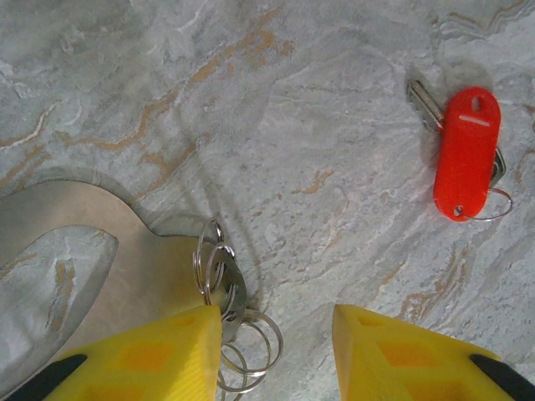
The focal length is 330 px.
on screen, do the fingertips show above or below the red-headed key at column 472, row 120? Below.
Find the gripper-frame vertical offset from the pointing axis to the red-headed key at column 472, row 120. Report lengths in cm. Up 4.7 centimeters.
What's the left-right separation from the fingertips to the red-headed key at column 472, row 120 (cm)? Right 7.0 centimeters.
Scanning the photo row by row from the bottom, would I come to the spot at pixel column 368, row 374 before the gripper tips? Yes.
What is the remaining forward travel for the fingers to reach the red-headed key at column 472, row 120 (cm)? 5.0 centimeters.
